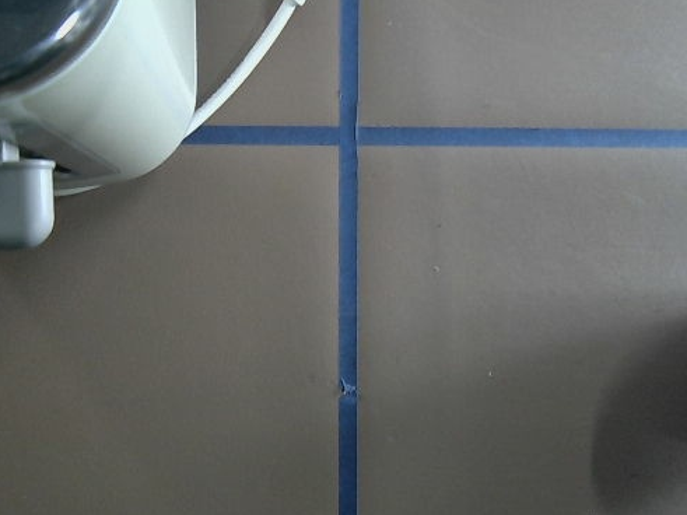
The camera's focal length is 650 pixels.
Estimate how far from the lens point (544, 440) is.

It's about 0.357 meters away.

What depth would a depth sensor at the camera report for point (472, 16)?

Estimated at 0.348 meters.

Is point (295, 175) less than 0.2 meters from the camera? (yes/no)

No.

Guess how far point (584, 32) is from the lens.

0.354 meters from the camera.

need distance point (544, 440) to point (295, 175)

Around 0.196 meters.

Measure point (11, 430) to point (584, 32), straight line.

Around 0.365 meters.

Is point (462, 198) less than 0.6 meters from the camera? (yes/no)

Yes.

